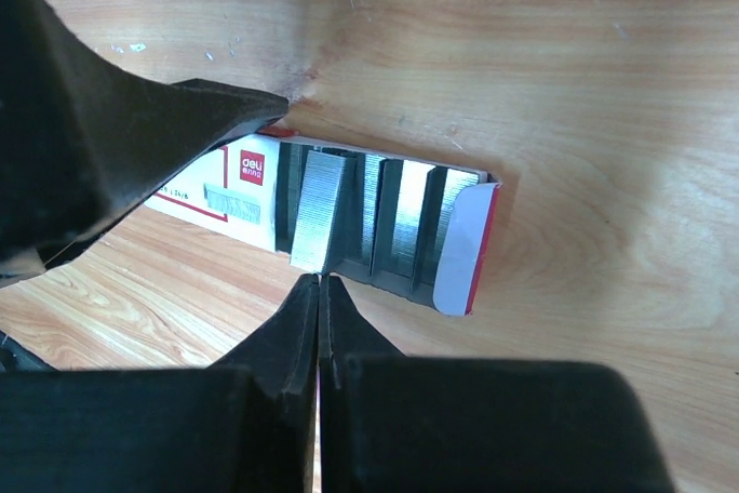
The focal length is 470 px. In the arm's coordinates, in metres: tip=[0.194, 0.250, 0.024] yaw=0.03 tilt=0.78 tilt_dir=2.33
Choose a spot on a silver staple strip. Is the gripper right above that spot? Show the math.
Silver staple strip: pixel (319, 213)
Going straight down, the gripper lands at: (323, 272)
Offset right in the picture ≈ 0.008 m
Offset up in the picture ≈ 0.026 m
Picture right, in the arm's axes = (cos(yaw), sin(yaw)) = (cos(0.03), sin(0.03)) = (1.000, 0.030)
Picture up, in the arm's axes = (-sin(yaw), cos(yaw)) = (-0.030, 1.000)
Move = offset right * picture right + offset up * picture up = 0.008 * (1.000, 0.030) + 0.026 * (-0.030, 1.000) = (0.007, 0.026) m
Goal = tip + move = (0.194, 0.250) + (0.007, 0.026) = (0.201, 0.276) m
Length of the move = sqrt(0.007^2 + 0.026^2) = 0.027 m
Lined up (within 0.02 m)? 0.027 >= 0.02, so no
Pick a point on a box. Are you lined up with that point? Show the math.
Box: pixel (384, 218)
Going straight down, the gripper lands at: (323, 272)
Offset right in the picture ≈ 0.026 m
Offset up in the picture ≈ 0.025 m
Picture right, in the arm's axes = (cos(yaw), sin(yaw)) = (cos(0.03), sin(0.03)) = (1.000, 0.030)
Picture up, in the arm's axes = (-sin(yaw), cos(yaw)) = (-0.030, 1.000)
Move = offset right * picture right + offset up * picture up = 0.026 * (1.000, 0.030) + 0.025 * (-0.030, 1.000) = (0.025, 0.026) m
Goal = tip + move = (0.194, 0.250) + (0.025, 0.026) = (0.219, 0.276) m
Length of the move = sqrt(0.025^2 + 0.026^2) = 0.036 m
Lined up (within 0.02 m)? 0.036 >= 0.02, so no
